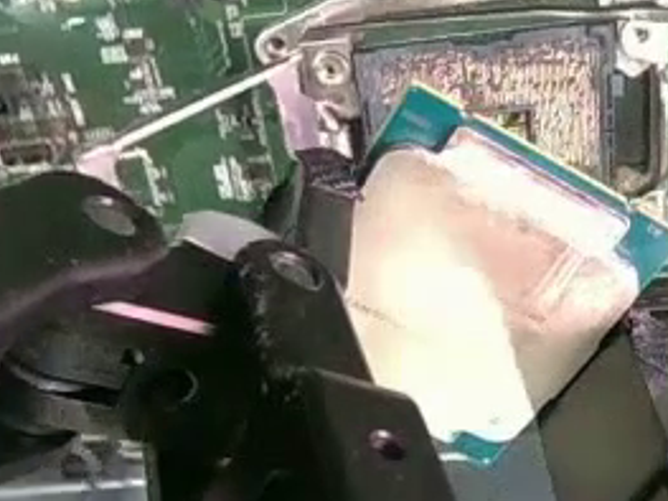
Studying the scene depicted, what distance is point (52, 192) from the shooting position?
10.4 cm

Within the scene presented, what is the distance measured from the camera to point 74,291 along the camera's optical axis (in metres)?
0.10

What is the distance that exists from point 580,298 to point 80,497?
201mm

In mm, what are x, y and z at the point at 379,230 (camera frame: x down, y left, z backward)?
(-3, -6, -139)

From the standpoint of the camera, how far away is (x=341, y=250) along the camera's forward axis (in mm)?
129

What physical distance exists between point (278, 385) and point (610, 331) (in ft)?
0.23

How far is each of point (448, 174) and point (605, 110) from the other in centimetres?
11.3

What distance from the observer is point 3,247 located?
9.2 centimetres

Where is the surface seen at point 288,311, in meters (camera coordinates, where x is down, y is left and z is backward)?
(0.006, 0.005, -0.105)

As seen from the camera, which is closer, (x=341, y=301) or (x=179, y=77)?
(x=341, y=301)

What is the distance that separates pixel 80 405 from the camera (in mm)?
101

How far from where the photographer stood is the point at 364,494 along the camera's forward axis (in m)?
0.08

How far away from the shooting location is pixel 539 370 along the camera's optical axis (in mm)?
149

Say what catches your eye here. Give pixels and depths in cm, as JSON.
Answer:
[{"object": "cpu", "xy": [486, 288], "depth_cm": 14.2}]

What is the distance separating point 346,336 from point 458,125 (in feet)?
0.13

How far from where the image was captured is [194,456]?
107 millimetres

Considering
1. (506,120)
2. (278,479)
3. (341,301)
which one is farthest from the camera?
(506,120)
